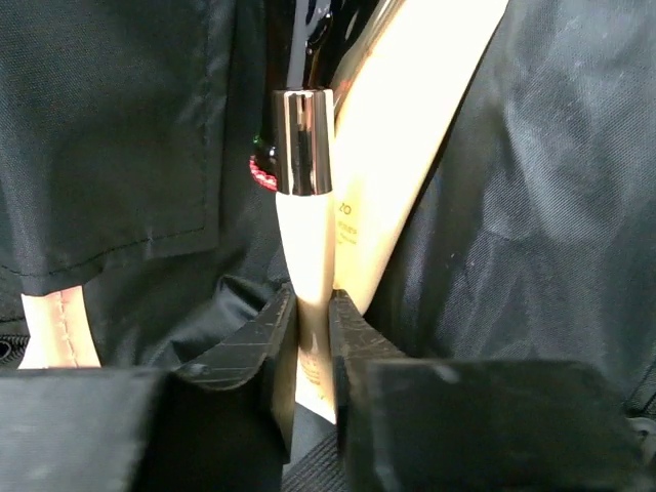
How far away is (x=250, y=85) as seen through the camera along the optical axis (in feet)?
0.467

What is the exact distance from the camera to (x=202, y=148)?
149 millimetres

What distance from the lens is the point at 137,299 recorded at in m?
0.169

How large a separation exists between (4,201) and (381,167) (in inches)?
4.77

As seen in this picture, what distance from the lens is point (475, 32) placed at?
11.4cm

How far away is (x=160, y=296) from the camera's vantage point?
176mm

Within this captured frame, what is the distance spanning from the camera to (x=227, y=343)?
9.2cm

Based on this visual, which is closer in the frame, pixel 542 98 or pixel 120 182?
pixel 542 98

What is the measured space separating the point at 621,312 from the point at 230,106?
0.465 feet

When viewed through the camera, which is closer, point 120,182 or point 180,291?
point 120,182

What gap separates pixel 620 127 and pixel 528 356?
7.2 centimetres

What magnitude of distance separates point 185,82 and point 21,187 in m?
0.060

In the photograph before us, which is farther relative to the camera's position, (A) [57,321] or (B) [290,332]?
(A) [57,321]

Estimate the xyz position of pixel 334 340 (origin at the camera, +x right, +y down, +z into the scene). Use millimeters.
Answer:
(1, 21, 95)

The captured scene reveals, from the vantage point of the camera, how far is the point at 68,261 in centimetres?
13.8

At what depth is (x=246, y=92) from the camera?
0.471 feet

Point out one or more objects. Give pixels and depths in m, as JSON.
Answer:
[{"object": "cream tube", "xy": [309, 251], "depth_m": 0.121}]

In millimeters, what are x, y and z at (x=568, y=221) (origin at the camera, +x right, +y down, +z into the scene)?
(67, -8, 112)
